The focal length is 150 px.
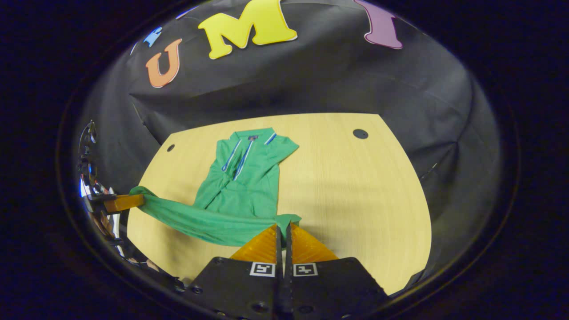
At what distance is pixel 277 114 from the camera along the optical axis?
59.6cm

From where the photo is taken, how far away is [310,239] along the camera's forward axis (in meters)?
0.10

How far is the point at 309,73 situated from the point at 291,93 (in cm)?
11.7

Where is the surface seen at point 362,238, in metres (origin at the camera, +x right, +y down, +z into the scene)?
(0.159, 0.176, 0.224)

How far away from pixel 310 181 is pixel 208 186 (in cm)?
27.3

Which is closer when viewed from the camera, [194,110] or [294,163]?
[294,163]

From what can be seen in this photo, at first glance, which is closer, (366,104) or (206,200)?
(206,200)

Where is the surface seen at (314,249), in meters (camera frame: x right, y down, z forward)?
(0.023, 0.074, 0.089)

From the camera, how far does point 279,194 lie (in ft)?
1.08

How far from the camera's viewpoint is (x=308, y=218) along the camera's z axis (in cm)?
27.8

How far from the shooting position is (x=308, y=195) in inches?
12.38

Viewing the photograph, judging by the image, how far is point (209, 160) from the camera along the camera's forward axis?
1.438ft

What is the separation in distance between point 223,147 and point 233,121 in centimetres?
20.2

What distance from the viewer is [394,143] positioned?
0.38 metres

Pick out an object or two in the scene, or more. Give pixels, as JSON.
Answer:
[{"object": "stretched hem", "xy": [199, 222]}]

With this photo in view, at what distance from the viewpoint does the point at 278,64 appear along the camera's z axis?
0.38 metres

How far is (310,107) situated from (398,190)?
46.8 centimetres
